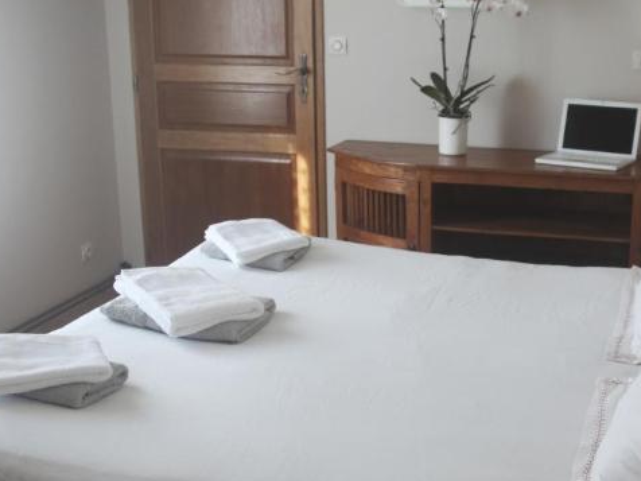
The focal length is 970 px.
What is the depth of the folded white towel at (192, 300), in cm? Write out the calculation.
Opposite edges: (115, 278), (269, 311)
Actual span ~ 37.0 cm
Span in the image = sqrt((269 - 115)**2 + (311 - 278)**2) = 157 px
Depth = focal length * actual span / span in the image = 970 * 37.0 / 157 = 228.6 cm
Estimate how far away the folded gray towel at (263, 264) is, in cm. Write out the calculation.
Opposite edges: (199, 249), (303, 257)
Actual span ~ 29.9 cm
Span in the image = sqrt((303 - 199)**2 + (257 - 249)**2) = 104 px
Depth = focal length * actual span / span in the image = 970 * 29.9 / 104 = 278.9 cm
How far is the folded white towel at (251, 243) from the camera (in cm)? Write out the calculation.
Opposite edges: (203, 240), (310, 245)
Actual span ~ 30.7 cm
Span in the image = sqrt((310 - 203)**2 + (245 - 240)**2) = 107 px
Depth = focal length * actual span / span in the image = 970 * 30.7 / 107 = 278.3 cm
